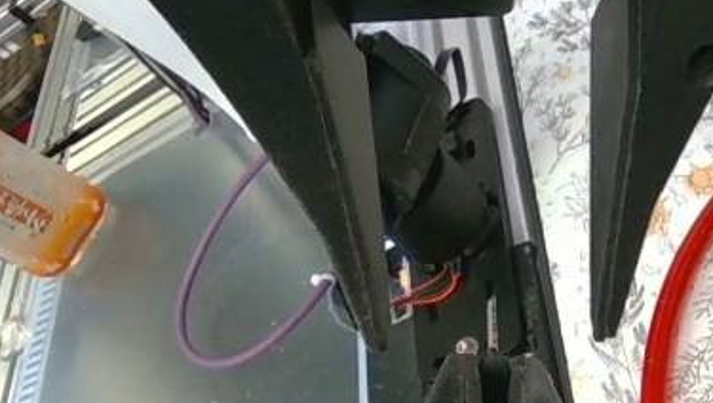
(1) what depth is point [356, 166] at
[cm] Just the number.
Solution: 17.0
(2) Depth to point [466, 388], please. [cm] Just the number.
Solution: 12.0
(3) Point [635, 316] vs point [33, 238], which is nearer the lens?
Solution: point [635, 316]
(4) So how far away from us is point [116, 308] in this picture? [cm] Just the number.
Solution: 72.8
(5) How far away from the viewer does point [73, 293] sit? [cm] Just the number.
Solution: 78.7
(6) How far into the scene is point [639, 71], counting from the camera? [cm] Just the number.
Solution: 13.8
